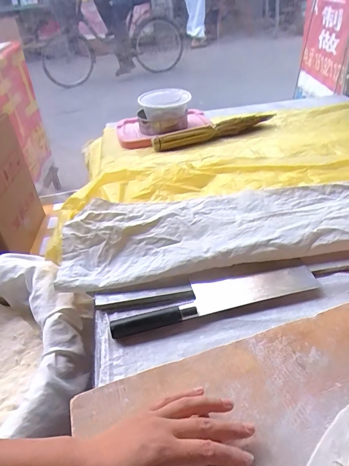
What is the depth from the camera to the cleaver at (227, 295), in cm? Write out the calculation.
Edges: (109, 323), (310, 271)
Actual size parallel to the image plane ≈ 30.0 cm
Apparent size = √((310 - 109)² + (323 - 271)²) = 208 px
Focal length ≈ 360 px
Distance from the camera = focal length · actual size / apparent size = 360 · 30.0 / 208 = 51.9 cm
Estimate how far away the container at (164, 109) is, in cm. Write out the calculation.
Edges: (137, 98), (191, 98)
Actual size parallel to the image plane ≈ 15.3 cm
Apparent size = 191 - 137 = 54 px
Distance from the camera = focal length · actual size / apparent size = 360 · 15.3 / 54 = 102.0 cm
